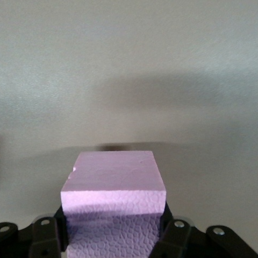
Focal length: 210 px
Prompt: The pink block seen at (113,185) — depth? In millimeters, please. Number only.
Response: 124

Prompt: i need the depth for the surface at (19,171)
In millimeters, please. Number only.
Response: 211

Prompt: Length of the straight line joining the pink block seen at (113,185) and the surface at (19,171)? In millimeters, please. Number only.
Response: 134

Prompt: Compare the depth of the surface at (33,232) and the surface at (152,60); which is closer to the camera?
Response: surface at (33,232)

Prompt: depth of the surface at (57,29)
In millimeters, please. Number only.
Response: 187

